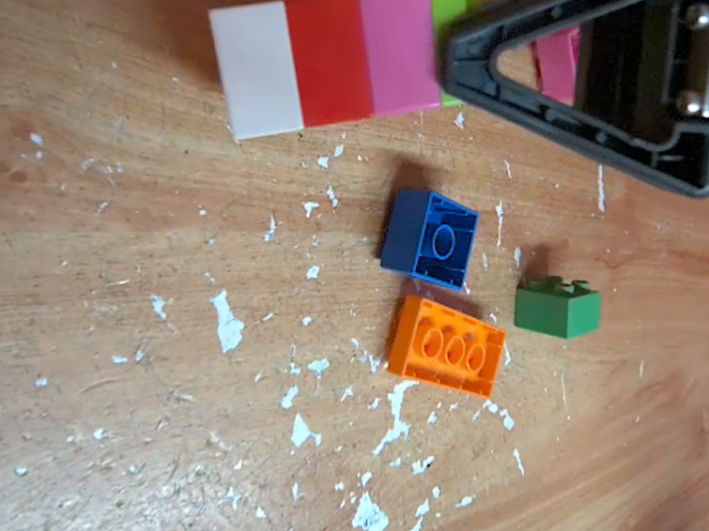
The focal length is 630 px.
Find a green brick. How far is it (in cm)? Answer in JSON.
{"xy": [554, 310], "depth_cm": 31.5}
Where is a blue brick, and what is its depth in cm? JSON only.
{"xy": [428, 239], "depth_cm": 25.2}
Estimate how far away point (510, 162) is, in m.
0.32
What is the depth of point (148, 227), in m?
0.19
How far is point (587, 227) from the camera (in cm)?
37.7
